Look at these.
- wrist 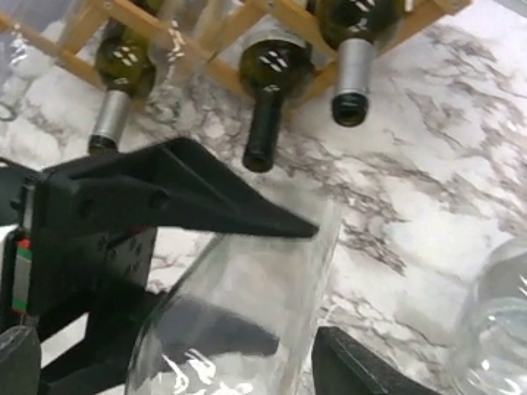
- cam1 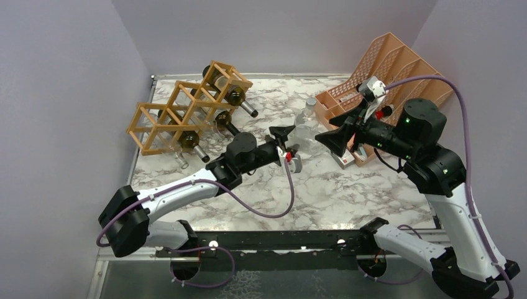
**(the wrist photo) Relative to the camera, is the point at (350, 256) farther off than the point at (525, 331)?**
Yes.

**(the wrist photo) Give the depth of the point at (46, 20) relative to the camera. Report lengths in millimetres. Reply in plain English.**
I'd estimate 655 mm.

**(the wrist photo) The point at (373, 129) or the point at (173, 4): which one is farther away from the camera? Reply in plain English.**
That would be the point at (373, 129).

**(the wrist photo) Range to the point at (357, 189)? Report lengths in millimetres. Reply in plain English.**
Estimated at 643 mm.

